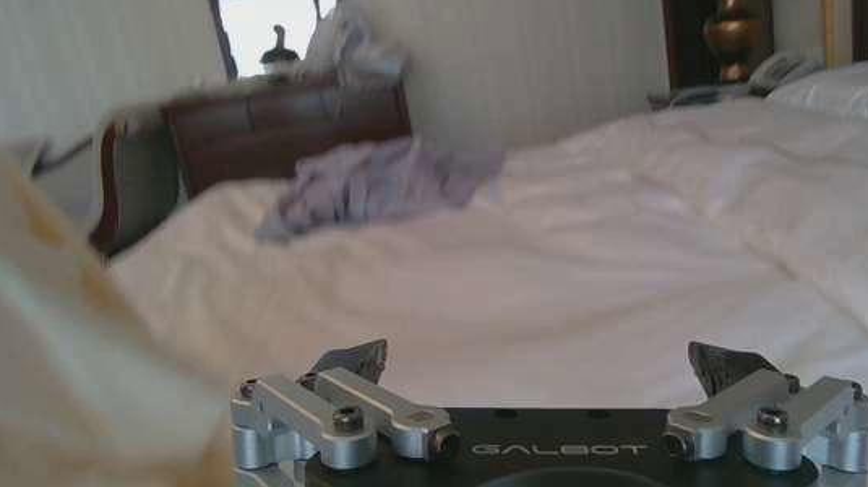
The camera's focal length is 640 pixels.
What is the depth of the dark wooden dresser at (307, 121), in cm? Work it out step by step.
Actual span ≈ 112.6 cm
Edges: (176, 147), (405, 102)
Apparent span = √((405 − 176)² + (147 − 102)²) = 233 px
Depth = focal length × actual span ÷ apparent span = 640 × 112.6 ÷ 233 = 309.3 cm
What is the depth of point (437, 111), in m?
3.68
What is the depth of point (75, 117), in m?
3.41
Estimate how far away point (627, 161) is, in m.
1.35
